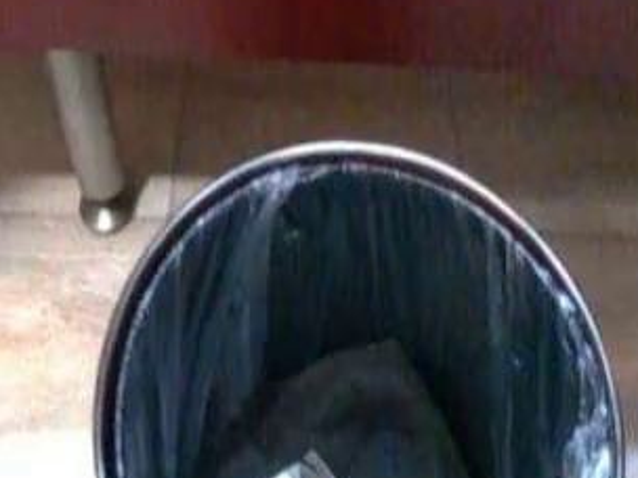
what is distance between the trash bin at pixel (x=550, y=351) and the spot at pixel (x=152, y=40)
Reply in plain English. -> They're about 33 cm apart.
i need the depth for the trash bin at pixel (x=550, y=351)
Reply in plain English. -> I'd estimate 34 cm.
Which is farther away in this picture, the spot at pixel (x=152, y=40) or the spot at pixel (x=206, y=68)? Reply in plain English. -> the spot at pixel (x=206, y=68)
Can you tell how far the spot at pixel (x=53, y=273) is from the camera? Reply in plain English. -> 66 cm from the camera.
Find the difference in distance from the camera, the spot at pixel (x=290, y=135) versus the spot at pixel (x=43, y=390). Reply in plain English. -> Roughly 17 cm.
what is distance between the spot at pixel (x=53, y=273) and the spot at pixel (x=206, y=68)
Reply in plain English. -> Around 26 cm.
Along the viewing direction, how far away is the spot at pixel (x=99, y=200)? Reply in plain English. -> Depth: 67 cm.
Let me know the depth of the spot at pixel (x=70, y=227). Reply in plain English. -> It's about 68 cm away.
